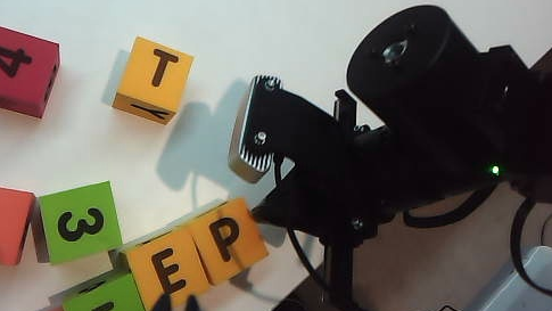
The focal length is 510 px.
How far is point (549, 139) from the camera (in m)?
0.244
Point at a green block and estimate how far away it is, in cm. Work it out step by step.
Location: (79, 215)
Opposite edges: (44, 230), (116, 214)
Apparent span = √((116 - 44)² + (230 - 214)²) = 74 px
Actual span ≈ 5.0 cm
Distance = focal length · actual span / apparent span = 510 · 5.0 / 74 = 34.5 cm
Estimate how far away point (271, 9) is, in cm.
51.7
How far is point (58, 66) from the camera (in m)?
0.436
